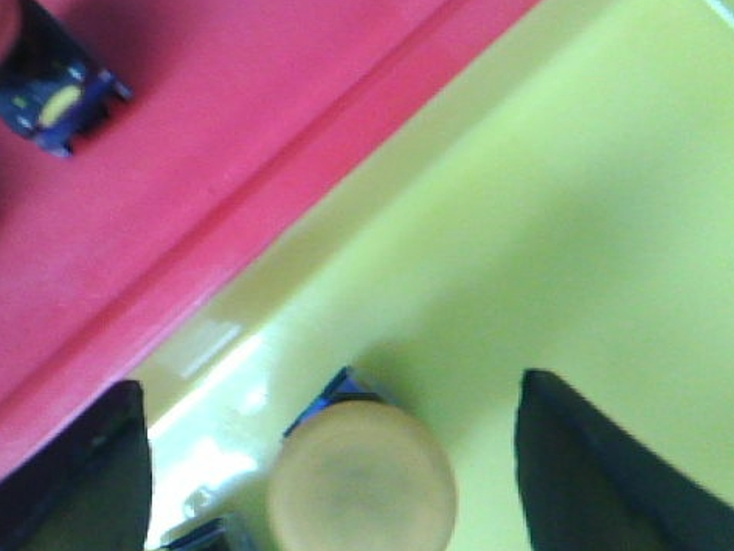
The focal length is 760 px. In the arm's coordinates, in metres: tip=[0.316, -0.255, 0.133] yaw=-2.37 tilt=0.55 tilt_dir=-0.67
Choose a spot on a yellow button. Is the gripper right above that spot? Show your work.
Yellow button: at (360, 497)
Spot straight below the gripper: (363, 418)
Error right in the image ≈ -0.002 m
Error up in the image ≈ -0.015 m
Image right, in the arm's axes = (cos(yaw), sin(yaw)) = (cos(-2.37), sin(-2.37)) = (-0.717, -0.697)
Image up, in the arm's axes = (-sin(yaw), cos(yaw)) = (0.697, -0.717)
Move = error right × image right + error up × image up = -0.002 × (-0.717, -0.697) + (-0.015) × (0.697, -0.717) = (-0.009, 0.012) m
New position = tip + move = (0.316, -0.255) + (-0.009, 0.012) = (0.307, -0.243) m
Length of the move = √((-0.009)² + 0.012²) = 0.015 m
Lined up (within 0.02 m)? 0.015 < 0.02, so yes
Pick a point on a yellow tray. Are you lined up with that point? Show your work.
Yellow tray: at (613, 213)
Spot straight below the gripper: (363, 418)
Error right in the image ≈ 0.072 m
Error up in the image ≈ 0.054 m
Image right, in the arm's axes = (cos(yaw), sin(yaw)) = (cos(-2.37), sin(-2.37)) = (-0.717, -0.697)
Image up, in the arm's axes = (-sin(yaw), cos(yaw)) = (0.697, -0.717)
Move = error right × image right + error up × image up = 0.072 × (-0.717, -0.697) + 0.054 × (0.697, -0.717) = (-0.014, -0.089) m
New position = tip + move = (0.316, -0.255) + (-0.014, -0.089) = (0.302, -0.344) m
Length of the move = √((-0.014)² + (-0.089)²) = 0.090 m
Lined up (within 0.02 m)? 0.090 ≥ 0.02, so no
